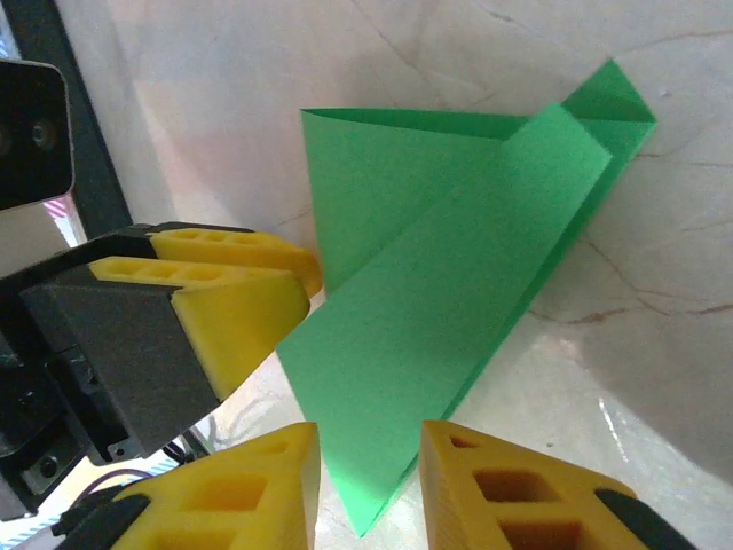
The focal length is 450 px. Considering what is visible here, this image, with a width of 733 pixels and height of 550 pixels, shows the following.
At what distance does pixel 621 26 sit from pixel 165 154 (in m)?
0.277

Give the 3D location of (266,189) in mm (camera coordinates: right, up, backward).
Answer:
(-40, 36, -188)

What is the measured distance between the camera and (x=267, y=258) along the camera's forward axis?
0.530ft

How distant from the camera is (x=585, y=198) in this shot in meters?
0.083

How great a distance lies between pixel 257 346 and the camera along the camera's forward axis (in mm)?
132

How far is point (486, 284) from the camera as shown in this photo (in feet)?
0.320

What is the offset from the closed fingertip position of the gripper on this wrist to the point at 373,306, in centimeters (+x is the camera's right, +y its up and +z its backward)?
(0.2, 2.7, -2.5)

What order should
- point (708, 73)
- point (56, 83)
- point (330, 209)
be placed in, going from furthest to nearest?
point (56, 83), point (330, 209), point (708, 73)

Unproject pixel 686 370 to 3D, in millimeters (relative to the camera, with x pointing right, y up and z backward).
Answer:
(57, -17, -79)

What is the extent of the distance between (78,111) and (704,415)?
0.511 metres

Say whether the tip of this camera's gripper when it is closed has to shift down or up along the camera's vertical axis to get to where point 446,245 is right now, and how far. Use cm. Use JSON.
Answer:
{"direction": "up", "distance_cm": 4.2}

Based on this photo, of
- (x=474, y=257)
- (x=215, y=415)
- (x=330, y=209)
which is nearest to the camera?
(x=474, y=257)

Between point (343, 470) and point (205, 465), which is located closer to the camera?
point (205, 465)

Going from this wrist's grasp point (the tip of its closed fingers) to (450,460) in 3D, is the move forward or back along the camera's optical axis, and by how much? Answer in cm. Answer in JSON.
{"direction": "back", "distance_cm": 2.1}

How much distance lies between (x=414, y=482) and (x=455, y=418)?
45mm

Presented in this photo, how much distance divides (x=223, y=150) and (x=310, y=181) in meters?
0.102

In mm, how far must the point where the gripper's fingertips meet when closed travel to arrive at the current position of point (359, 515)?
103

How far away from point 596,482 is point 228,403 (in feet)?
1.078

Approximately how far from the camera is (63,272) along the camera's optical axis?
5.68 inches

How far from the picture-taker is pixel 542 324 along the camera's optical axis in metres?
0.100

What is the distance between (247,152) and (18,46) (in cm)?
37.8

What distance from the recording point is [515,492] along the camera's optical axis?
72 millimetres

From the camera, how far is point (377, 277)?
113 millimetres

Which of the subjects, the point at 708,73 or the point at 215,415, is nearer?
the point at 708,73

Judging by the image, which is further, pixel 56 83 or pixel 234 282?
pixel 56 83

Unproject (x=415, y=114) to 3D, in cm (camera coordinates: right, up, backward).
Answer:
(1.3, 3.8, -10.6)

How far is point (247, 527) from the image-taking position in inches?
2.25
